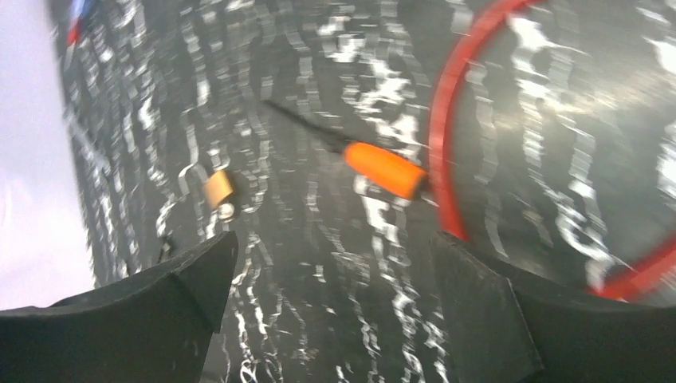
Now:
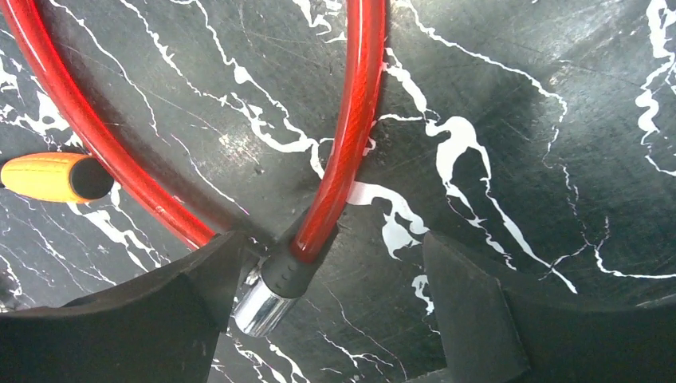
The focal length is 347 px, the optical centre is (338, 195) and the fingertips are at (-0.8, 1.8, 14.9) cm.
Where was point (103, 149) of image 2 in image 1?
[438, 173]
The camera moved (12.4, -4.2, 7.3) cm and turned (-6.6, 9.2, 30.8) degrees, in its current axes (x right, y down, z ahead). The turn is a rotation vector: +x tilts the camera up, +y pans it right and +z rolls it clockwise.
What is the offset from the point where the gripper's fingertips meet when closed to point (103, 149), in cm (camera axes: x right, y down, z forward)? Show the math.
In image 1: (438, 173)
Lens distortion: small
Corrected for the turn = (438, 173) rotated by (6.6, -9.2, -30.8) degrees = (348, 102)
Parallax in x = 348 - 103 = 245 px
Pixels from centre = 348 - 338 = 10 px
Depth = (focal length × move right - pixels from centre × move ahead) / parallax = (347 × 12.4 - 10 × 7.3) / 245 = (4302.8 - 73) / 245 = 4229.8 / 245 = 17.3 cm
Right of the camera ≈ -11.9 cm
Down from the camera ≈ -2.3 cm
From the fingertips = (right, down, depth) - fingertips = (-11.9, -2.3, 17.3) - (-0.8, 1.8, 14.9) = (-11.1, -4.1, 2.4) cm
Between the fingers? no
